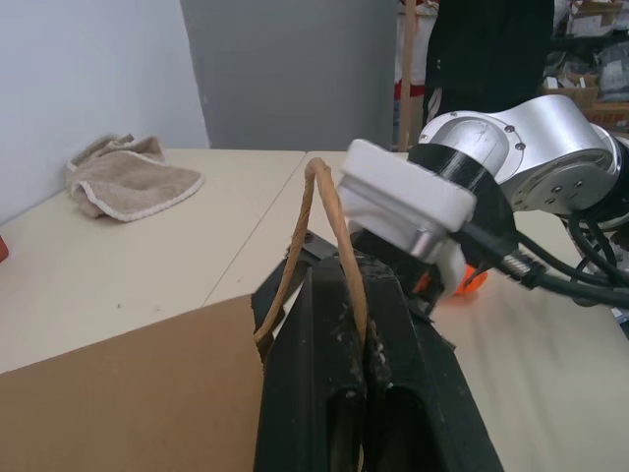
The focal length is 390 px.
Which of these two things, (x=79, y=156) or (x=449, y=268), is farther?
(x=79, y=156)

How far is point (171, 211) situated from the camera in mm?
616

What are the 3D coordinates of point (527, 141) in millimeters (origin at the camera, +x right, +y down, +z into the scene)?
(119, -54, 219)

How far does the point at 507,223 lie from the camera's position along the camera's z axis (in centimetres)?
20.0

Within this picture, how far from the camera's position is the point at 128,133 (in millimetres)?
877

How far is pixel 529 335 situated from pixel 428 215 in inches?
10.62

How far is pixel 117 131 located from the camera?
0.85 metres

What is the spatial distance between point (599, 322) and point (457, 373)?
1.243ft

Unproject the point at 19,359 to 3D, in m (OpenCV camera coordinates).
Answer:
(-0.287, 0.118, 0.376)

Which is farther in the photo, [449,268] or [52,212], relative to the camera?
[52,212]

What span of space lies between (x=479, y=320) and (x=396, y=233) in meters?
0.26

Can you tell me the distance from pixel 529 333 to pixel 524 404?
0.08 m

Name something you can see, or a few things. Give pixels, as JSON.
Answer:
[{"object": "orange plush carrot", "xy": [474, 279]}]

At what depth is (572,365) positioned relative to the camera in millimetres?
317

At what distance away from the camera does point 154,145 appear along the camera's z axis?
32.27 inches

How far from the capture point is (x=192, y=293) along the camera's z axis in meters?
0.44

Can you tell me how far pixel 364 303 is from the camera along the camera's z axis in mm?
66

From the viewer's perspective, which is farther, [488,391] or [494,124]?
[488,391]
